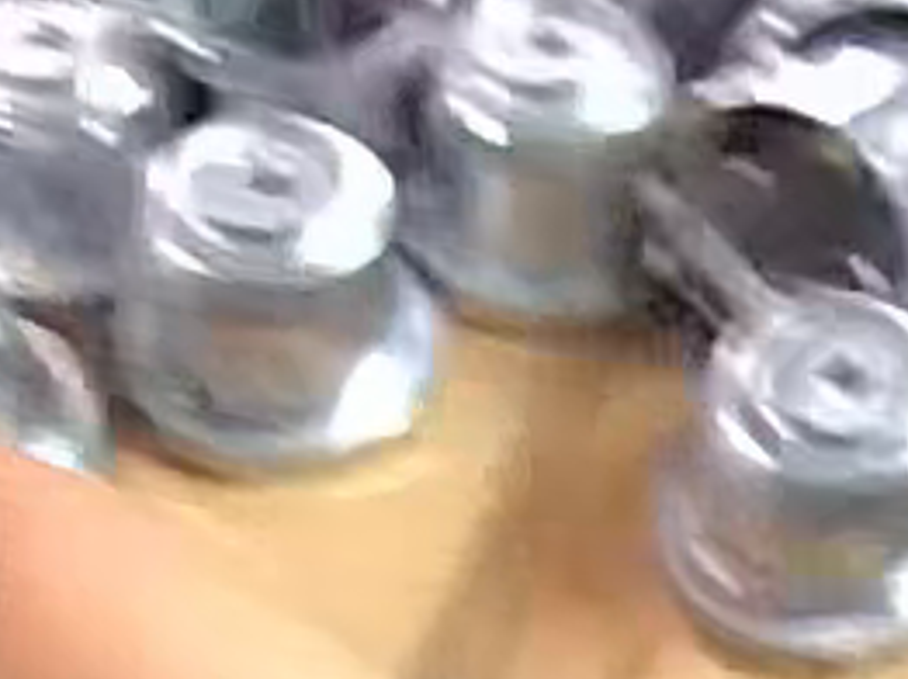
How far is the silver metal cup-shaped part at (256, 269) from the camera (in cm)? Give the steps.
Endpoints: (265, 107), (265, 477)
True size ≈ 10.5 cm
Size in the image = 477 − 107 = 370 px
Focal length ≈ 2540 px
Distance = focal length × true size / size in the image = 2540 × 10.5 / 370 = 72.1 cm
